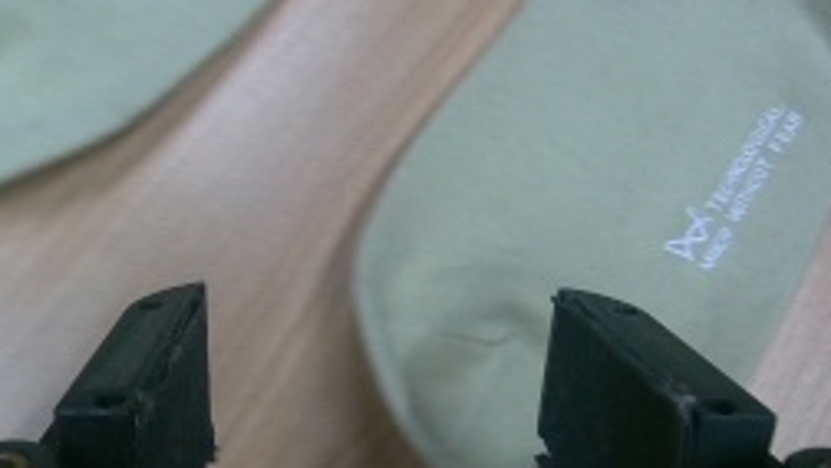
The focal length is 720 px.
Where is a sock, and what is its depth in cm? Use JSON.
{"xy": [621, 169], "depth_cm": 14.8}
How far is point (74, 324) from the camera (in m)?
0.134
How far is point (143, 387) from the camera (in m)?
0.076
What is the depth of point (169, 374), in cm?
8.2
